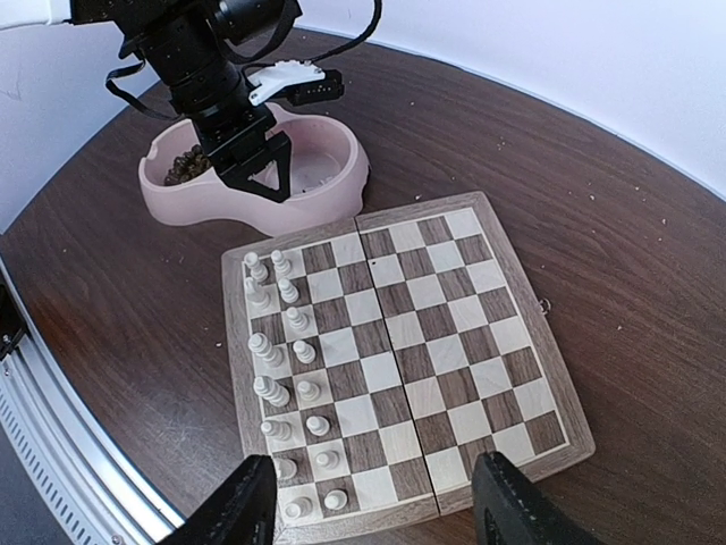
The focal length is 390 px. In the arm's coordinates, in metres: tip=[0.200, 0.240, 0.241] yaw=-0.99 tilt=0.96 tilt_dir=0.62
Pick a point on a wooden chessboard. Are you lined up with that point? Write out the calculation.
Wooden chessboard: at (439, 369)
Spot straight below the gripper: (390, 477)
Error right in the picture ~ 0.043 m
Error up in the picture ~ 0.087 m
Picture right, in the arm's axes = (cos(yaw), sin(yaw)) = (cos(-0.99), sin(-0.99)) = (0.549, -0.836)
Picture up, in the arm's axes = (-sin(yaw), cos(yaw)) = (0.836, 0.549)
Move = error right * picture right + error up * picture up = 0.043 * (0.549, -0.836) + 0.087 * (0.836, 0.549) = (0.096, 0.012) m
New position = tip + move = (0.200, 0.240) + (0.096, 0.012) = (0.296, 0.252) m
Distance to move = sqrt(0.096**2 + 0.012**2) = 0.097 m
Lined up (within 0.02 m)? 0.097 >= 0.02, so no
